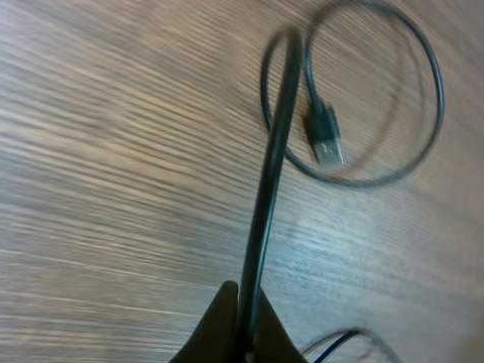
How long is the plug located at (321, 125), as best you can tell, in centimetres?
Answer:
3.7 cm
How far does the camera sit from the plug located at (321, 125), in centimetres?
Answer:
16.6 cm
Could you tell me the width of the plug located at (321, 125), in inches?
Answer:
0.6 in
